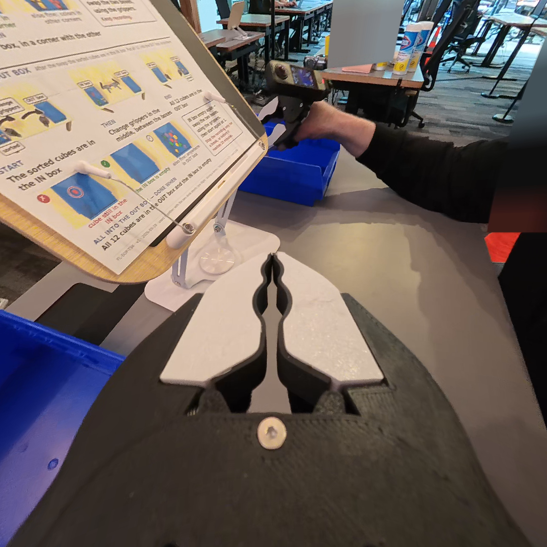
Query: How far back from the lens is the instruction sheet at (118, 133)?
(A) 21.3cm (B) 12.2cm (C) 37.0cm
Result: A
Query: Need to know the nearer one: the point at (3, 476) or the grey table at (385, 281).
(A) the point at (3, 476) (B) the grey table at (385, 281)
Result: A
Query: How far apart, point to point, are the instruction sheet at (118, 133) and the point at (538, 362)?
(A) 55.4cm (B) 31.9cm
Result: A
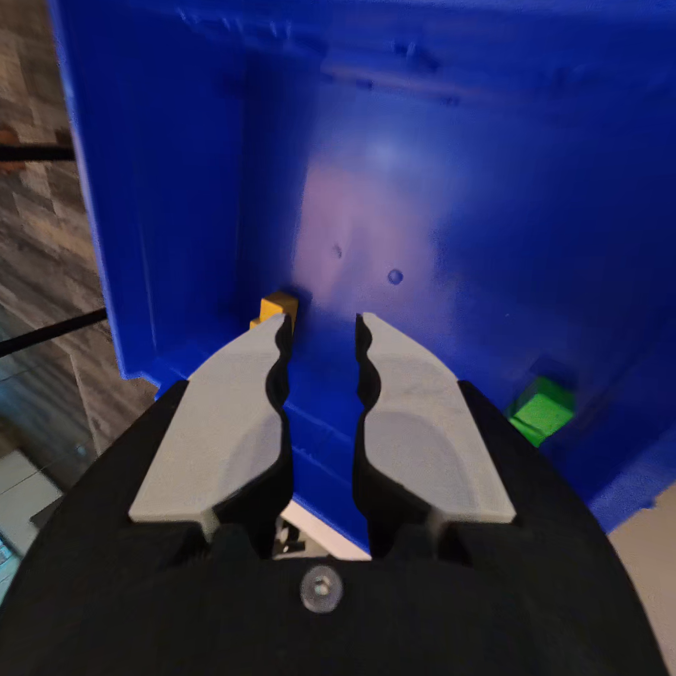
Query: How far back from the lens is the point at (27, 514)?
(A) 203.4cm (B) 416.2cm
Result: B
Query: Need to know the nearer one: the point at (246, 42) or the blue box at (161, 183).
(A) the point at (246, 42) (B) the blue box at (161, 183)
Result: A
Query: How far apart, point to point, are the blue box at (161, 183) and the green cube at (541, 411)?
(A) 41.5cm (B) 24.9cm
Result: B
